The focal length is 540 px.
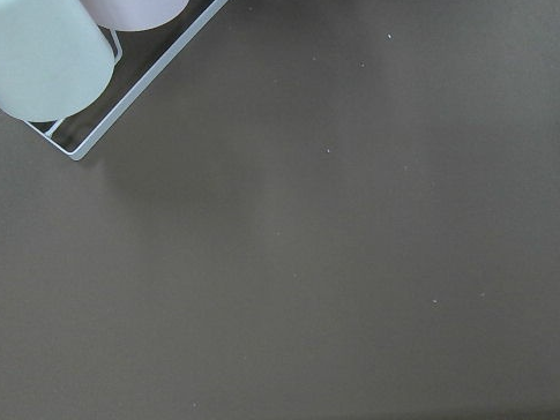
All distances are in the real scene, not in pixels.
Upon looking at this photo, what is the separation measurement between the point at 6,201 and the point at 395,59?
1.026ft

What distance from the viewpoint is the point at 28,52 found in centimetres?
27.0

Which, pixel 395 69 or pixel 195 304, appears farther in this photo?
pixel 395 69

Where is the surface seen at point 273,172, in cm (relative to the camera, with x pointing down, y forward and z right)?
(-2.8, 40.0, -0.5)

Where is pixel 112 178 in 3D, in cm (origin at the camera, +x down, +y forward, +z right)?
(-2.3, 39.5, -12.3)

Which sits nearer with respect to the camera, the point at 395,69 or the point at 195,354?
the point at 195,354

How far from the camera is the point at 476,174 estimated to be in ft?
1.33

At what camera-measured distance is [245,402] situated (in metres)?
0.37

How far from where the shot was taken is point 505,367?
377 mm

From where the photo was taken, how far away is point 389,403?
14.52 inches

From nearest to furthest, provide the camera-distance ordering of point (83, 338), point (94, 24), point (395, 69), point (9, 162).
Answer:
1. point (94, 24)
2. point (83, 338)
3. point (9, 162)
4. point (395, 69)

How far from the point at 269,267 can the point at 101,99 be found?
179 mm

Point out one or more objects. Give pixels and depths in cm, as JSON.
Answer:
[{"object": "cup rack", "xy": [162, 59], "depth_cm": 40.4}]

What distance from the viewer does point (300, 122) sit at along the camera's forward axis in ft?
1.34

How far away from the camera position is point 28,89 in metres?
0.29

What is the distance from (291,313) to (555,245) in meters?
0.20

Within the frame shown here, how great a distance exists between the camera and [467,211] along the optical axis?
1.310ft

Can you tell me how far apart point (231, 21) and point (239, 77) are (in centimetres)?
5.0
